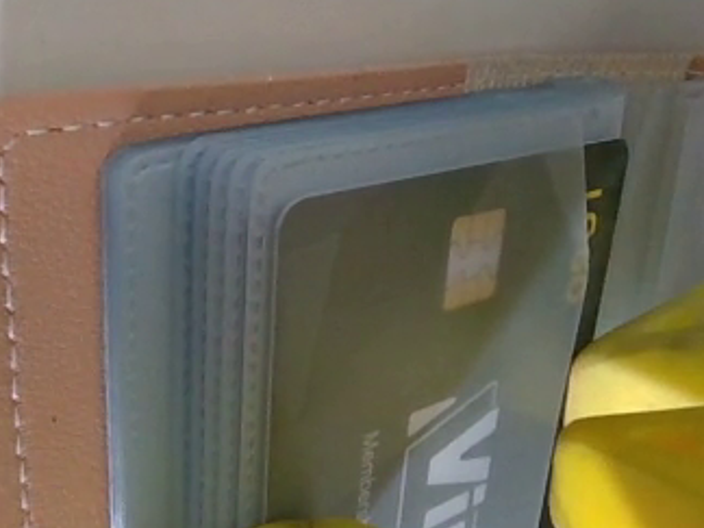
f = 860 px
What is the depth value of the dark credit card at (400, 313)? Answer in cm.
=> 9.1 cm.
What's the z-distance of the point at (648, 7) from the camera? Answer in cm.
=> 12.4 cm.
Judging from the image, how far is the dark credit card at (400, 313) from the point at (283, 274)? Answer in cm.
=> 1.7 cm.
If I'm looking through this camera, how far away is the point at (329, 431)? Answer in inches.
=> 3.6 in.
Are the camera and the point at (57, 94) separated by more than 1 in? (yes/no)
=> Yes.
